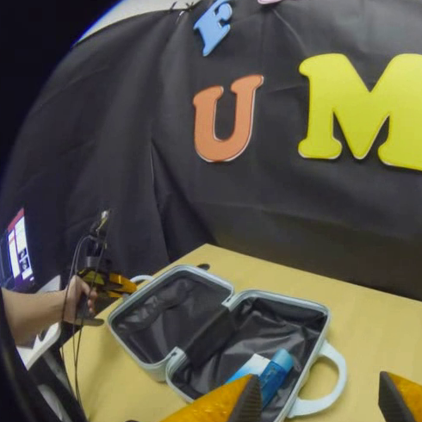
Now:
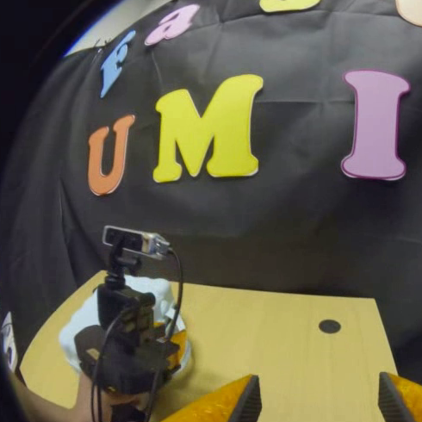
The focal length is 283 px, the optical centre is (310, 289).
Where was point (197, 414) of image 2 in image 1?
on the gripper
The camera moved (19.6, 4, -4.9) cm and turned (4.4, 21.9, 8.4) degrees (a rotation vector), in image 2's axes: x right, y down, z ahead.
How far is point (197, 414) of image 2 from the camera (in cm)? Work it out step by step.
Match in image 1: it moves with the camera, so can't triangulate
Estimated depth ≈ 10.4 cm
